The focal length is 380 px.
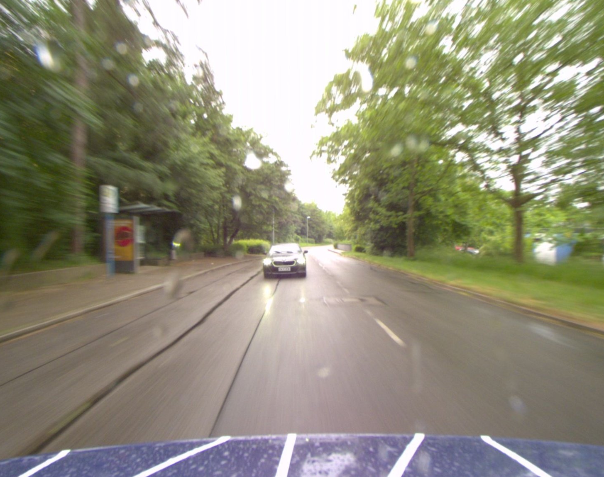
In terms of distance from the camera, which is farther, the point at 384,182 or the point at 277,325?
the point at 384,182

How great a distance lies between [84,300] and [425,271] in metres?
13.7

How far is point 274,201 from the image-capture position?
31882mm

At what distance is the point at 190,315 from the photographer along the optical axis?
8.72 meters

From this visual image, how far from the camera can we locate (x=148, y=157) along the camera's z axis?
1979cm

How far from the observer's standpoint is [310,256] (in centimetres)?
3336

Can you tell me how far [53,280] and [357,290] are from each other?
945 centimetres

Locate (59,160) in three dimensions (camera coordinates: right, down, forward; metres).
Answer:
(-6.70, -2.13, 10.26)

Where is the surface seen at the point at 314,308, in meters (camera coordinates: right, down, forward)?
(0.27, 1.73, 9.26)

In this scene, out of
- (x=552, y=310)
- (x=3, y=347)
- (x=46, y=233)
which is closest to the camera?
(x=3, y=347)

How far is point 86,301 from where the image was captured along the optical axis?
9551mm

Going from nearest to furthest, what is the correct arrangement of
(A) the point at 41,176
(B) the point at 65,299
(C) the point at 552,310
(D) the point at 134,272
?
(C) the point at 552,310 < (B) the point at 65,299 < (A) the point at 41,176 < (D) the point at 134,272

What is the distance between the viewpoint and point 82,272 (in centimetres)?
1292

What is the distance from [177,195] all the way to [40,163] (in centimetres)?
1388

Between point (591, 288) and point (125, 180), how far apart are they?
1456 centimetres

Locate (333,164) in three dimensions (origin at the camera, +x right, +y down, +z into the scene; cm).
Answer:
(167, -407, 2093)

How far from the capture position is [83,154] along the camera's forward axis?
1369 cm

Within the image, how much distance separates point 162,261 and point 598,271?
1889 cm

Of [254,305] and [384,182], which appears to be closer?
[254,305]

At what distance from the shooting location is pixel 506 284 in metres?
12.2

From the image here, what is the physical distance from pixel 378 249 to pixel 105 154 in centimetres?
2253

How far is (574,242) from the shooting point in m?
34.1

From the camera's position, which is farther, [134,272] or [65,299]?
[134,272]
